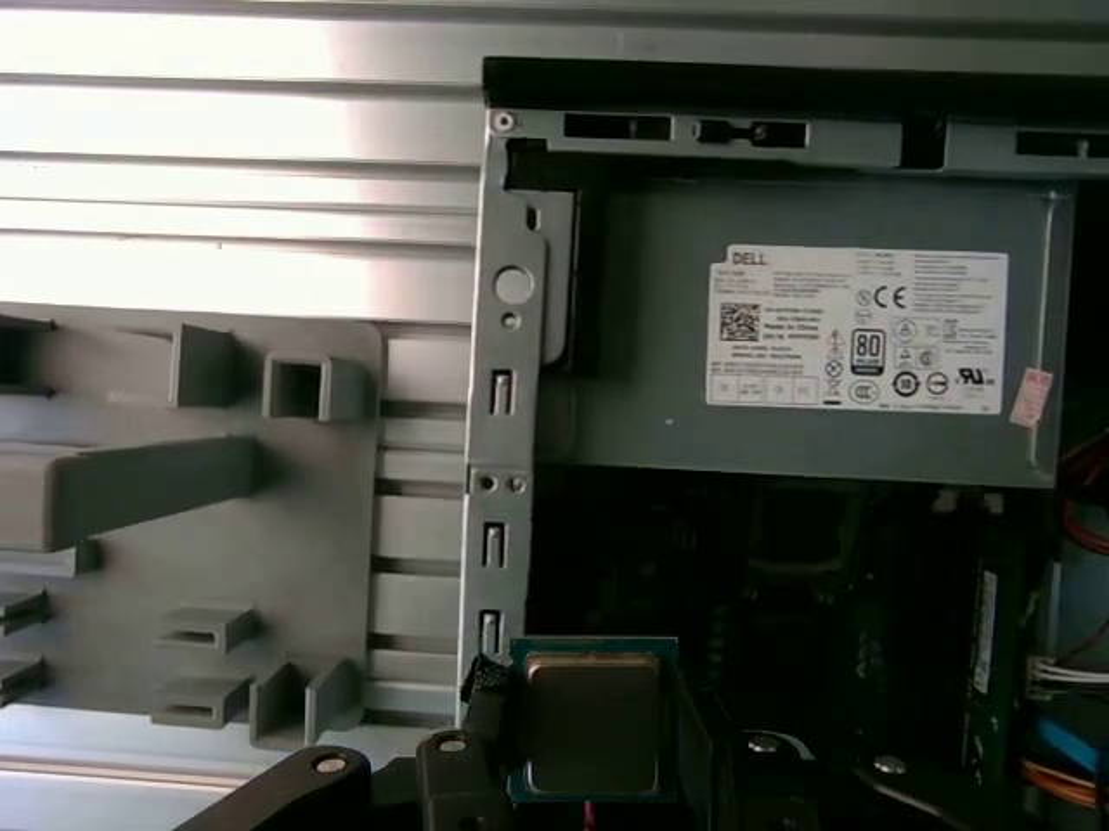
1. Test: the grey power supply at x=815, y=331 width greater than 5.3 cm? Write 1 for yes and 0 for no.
1
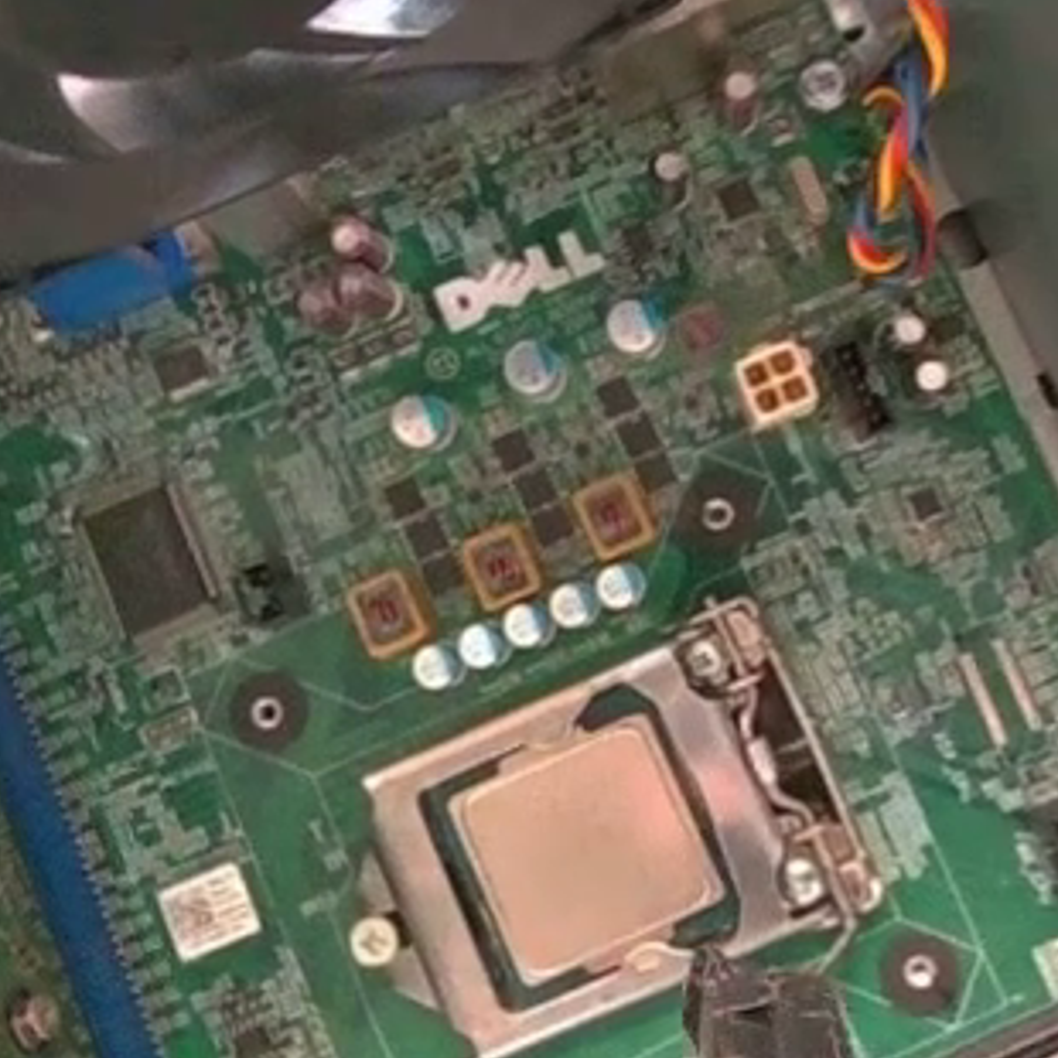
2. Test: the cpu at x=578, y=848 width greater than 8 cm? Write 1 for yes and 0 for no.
0
